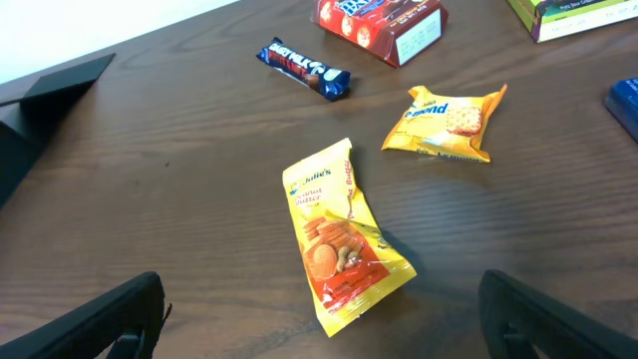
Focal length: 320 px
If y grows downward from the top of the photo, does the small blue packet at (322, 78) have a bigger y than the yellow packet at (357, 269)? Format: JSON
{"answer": "no"}
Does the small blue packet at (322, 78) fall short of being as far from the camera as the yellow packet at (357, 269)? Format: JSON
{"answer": "no"}
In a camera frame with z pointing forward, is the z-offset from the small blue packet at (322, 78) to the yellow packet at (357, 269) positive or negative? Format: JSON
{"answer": "negative"}
